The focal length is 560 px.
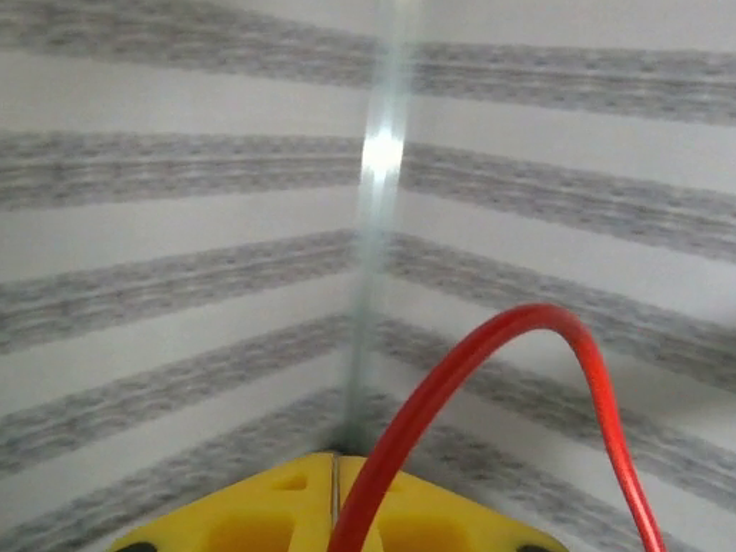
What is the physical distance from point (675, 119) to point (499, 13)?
247 millimetres

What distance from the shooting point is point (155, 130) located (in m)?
0.561

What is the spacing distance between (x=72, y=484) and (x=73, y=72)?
431mm

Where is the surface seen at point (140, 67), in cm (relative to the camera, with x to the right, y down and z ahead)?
(-22.1, -20.2, 53.1)

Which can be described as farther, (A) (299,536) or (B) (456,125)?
(B) (456,125)

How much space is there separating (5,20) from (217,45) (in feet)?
0.690

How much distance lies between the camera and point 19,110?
1.505ft

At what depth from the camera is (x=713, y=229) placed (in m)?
0.605

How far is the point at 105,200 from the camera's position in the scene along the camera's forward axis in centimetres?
54.0

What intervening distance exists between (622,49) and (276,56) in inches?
15.18

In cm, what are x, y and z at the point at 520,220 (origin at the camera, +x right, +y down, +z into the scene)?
(19.5, -7.0, 73.5)

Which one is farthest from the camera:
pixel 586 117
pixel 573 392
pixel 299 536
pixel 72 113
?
pixel 573 392

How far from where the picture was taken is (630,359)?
2.227 feet

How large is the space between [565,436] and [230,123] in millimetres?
574

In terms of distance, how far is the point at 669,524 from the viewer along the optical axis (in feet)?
2.234

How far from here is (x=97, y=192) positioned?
53.3cm

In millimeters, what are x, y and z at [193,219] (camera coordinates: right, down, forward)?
(-198, -64, 628)

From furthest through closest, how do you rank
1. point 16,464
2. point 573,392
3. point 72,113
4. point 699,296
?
1. point 573,392
2. point 699,296
3. point 16,464
4. point 72,113

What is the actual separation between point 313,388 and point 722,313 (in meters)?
0.554

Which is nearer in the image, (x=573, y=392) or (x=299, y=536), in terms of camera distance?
(x=299, y=536)

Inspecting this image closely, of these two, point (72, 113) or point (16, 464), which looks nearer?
point (72, 113)

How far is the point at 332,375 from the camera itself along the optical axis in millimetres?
918

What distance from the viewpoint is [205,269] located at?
2.167ft
